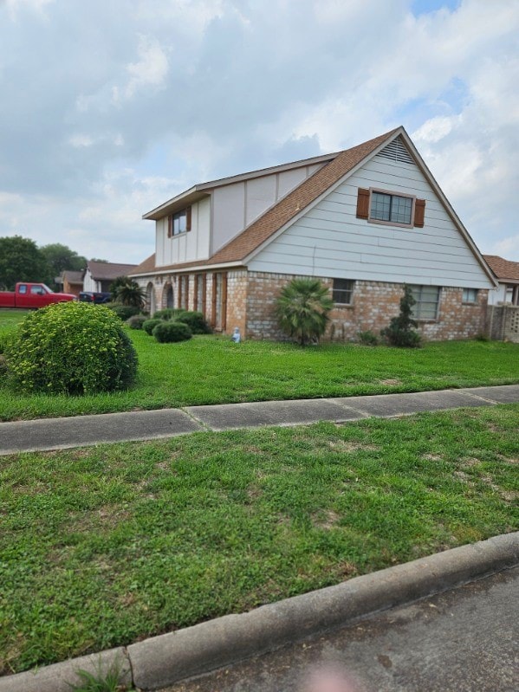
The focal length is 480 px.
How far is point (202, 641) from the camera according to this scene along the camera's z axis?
2.35m

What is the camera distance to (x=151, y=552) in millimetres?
2982

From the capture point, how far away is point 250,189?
1830cm

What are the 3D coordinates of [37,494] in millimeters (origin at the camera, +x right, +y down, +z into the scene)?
(-1704, 1145, 3656)

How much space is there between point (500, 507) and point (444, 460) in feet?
3.35

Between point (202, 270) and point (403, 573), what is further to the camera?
point (202, 270)

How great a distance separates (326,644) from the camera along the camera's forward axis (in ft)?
8.24

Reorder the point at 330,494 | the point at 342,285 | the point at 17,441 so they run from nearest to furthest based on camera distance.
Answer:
1. the point at 330,494
2. the point at 17,441
3. the point at 342,285

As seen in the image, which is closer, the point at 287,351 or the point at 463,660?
the point at 463,660

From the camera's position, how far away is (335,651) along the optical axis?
2.46 m

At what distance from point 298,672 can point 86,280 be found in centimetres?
6056

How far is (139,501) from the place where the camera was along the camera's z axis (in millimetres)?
3623

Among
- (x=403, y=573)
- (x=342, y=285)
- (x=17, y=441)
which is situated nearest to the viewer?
(x=403, y=573)

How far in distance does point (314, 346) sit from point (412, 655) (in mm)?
12451

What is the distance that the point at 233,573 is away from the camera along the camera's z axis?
2803 mm

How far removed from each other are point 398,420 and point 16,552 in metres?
4.73

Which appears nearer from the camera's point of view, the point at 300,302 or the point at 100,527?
the point at 100,527

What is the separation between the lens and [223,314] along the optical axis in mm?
17266

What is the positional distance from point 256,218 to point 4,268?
2012 inches

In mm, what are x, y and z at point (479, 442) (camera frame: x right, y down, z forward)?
(2543, 1111, 5500)

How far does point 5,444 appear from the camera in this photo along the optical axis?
474cm

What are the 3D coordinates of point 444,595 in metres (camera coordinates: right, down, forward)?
(1.16, 1.56, 2.97)

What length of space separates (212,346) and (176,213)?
10378mm
